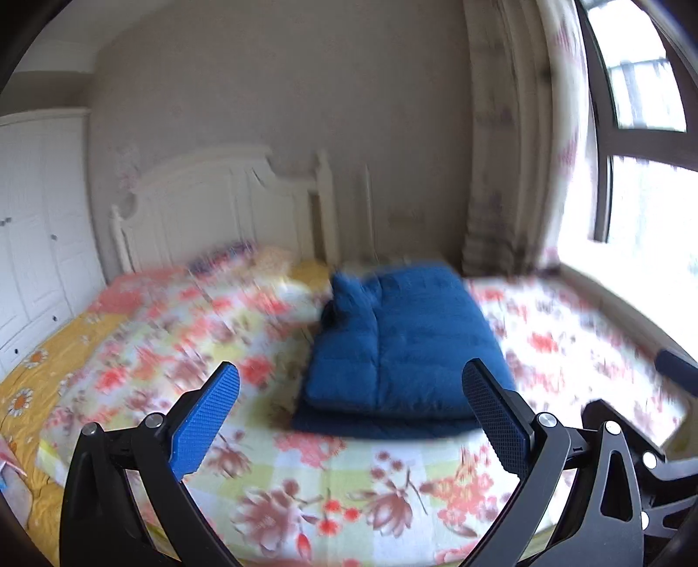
Operator: please estimate depth for the point at (326, 73)
No need to be exact.
Robot: 1.03 m.
Operator: Locate a floral bedsheet with one point.
Robot: (332, 493)
Operator: Is a blue puffer jacket visible?
Robot: Yep.
